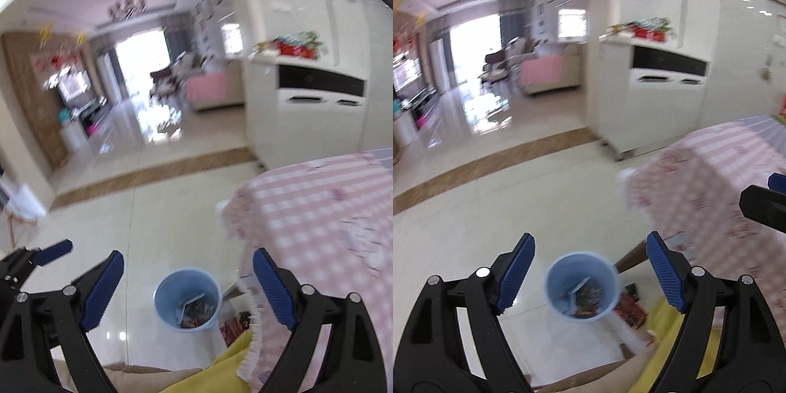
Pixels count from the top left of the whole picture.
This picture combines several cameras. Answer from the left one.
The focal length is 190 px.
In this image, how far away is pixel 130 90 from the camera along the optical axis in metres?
4.65

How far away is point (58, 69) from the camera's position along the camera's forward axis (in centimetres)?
214.4

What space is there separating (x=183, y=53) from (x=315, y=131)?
4809 mm

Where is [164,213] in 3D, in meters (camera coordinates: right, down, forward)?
(-0.207, 0.106, 1.184)

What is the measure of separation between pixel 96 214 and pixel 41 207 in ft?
2.56

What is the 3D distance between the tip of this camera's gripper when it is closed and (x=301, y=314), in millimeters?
86

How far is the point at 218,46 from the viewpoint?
9.089 feet

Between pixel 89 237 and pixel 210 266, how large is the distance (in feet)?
2.79

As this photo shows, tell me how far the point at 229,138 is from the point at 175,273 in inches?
60.24

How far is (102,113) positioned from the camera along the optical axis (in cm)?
347.4

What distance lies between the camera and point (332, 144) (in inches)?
40.54

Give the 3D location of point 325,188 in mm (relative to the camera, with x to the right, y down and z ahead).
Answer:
(173, -13, 207)

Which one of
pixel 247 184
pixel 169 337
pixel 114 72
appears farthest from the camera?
pixel 114 72

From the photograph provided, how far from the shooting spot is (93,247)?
104.3 cm

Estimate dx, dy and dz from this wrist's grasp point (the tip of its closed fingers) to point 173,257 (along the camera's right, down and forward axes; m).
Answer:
(-0.111, 0.279, 0.806)

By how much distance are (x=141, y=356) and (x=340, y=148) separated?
176.8 cm

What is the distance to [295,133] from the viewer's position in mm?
969

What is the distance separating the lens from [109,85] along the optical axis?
13.521 feet

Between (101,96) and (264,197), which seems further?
(101,96)

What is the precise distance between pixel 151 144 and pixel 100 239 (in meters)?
1.26

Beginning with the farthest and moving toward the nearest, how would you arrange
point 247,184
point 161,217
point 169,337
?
point 161,217, point 169,337, point 247,184

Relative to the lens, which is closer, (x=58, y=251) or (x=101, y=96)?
(x=58, y=251)

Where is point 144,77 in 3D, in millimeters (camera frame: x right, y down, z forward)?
(-1465, -3523, 4487)

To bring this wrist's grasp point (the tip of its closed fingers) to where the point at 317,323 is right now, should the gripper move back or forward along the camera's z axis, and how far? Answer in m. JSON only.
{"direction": "back", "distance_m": 0.077}

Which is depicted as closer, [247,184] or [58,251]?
[58,251]

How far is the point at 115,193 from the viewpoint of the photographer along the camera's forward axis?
4.676 ft

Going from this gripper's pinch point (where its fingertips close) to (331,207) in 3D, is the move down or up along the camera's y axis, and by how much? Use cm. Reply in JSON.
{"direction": "up", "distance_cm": 3.0}
